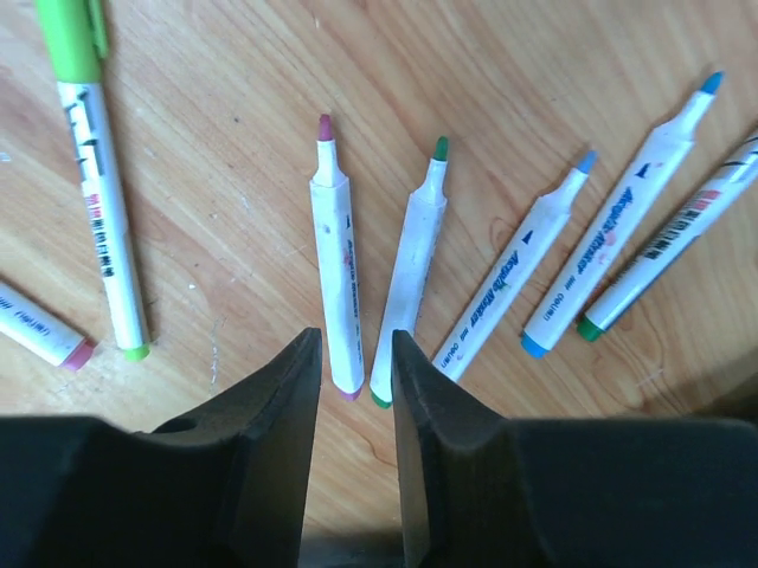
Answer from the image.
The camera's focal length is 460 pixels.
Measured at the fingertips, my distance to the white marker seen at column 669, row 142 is 11.8 centimeters.
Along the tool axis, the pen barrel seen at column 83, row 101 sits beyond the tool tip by 3.9 centimeters.
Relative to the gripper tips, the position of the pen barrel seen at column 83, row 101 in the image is higher.
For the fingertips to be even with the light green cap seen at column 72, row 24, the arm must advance 4.6 centimeters.
